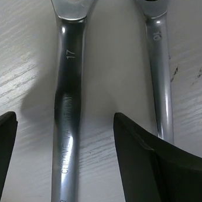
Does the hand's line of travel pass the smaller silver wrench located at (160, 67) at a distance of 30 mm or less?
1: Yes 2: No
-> 2
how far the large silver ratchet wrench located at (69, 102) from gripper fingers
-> 12 mm
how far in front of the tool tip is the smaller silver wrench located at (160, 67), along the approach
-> 13 mm
